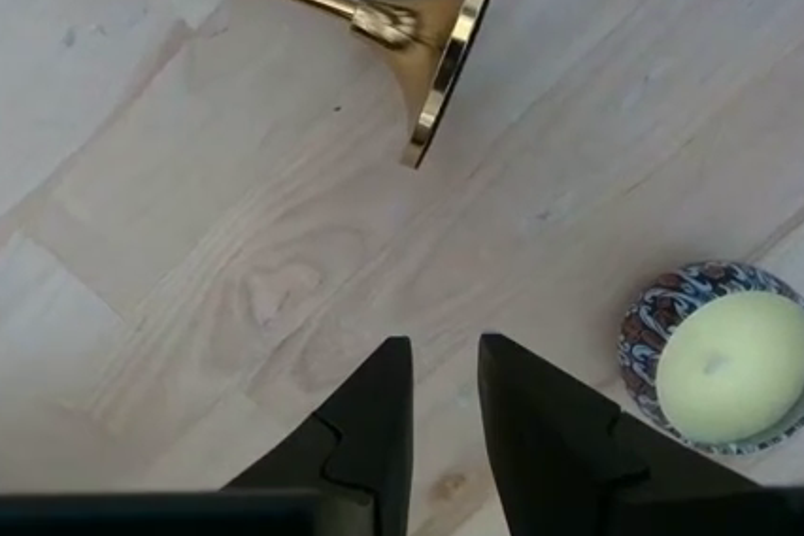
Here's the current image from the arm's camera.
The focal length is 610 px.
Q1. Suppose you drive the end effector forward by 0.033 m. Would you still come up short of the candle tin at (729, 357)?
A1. Yes.

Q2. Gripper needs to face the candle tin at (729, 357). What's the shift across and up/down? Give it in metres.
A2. Right by 0.102 m, down by 0.045 m.

